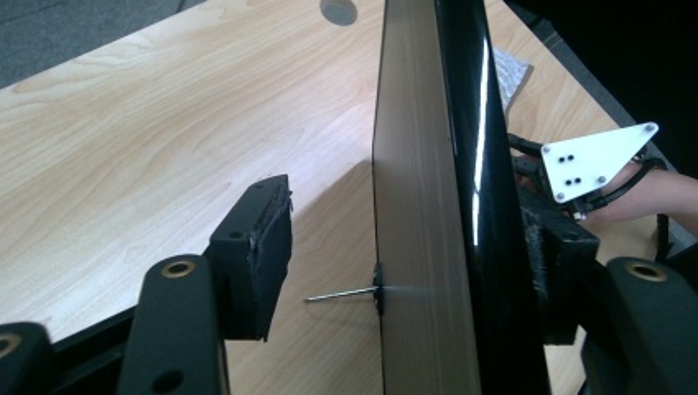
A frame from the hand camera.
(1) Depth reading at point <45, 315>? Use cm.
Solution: around 28.0 centimetres
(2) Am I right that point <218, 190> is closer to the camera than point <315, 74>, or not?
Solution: yes
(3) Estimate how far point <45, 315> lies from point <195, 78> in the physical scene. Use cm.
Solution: around 24.8 centimetres
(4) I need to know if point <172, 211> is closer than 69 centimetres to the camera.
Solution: yes
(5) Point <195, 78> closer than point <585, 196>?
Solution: no
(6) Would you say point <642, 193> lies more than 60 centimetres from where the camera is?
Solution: no
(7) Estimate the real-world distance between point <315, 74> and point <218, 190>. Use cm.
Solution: around 17.4 centimetres
